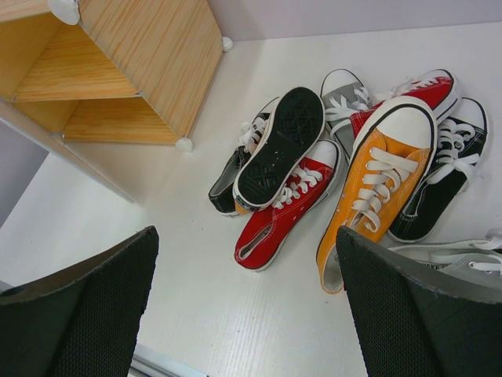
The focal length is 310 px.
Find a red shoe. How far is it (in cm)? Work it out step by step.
Pixel: (318, 174)
Edges: (240, 264), (340, 147)
Apparent size = sqrt((340 - 240)**2 + (264 - 147)**2) = 154 px
Physical size ~ 24.1 cm
Distance from the camera = focal length * physical size / apparent size = 310 * 24.1 / 154 = 48.5 cm
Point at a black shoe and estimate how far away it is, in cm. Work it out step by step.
Pixel: (295, 127)
Edges: (261, 140), (299, 161)
Apparent size = sqrt((299 - 261)**2 + (161 - 140)**2) = 43 px
Physical size ~ 6.6 cm
Distance from the camera = focal length * physical size / apparent size = 310 * 6.6 / 43 = 47.6 cm
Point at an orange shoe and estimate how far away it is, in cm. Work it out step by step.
Pixel: (394, 144)
Edges: (320, 274), (423, 101)
Apparent size = sqrt((423 - 320)**2 + (274 - 101)**2) = 201 px
Physical size ~ 23.2 cm
Distance from the camera = focal length * physical size / apparent size = 310 * 23.2 / 201 = 35.8 cm
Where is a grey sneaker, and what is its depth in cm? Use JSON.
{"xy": [343, 94], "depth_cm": 52.4}
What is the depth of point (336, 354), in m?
0.397
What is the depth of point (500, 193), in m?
0.420
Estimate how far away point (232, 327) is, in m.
0.455
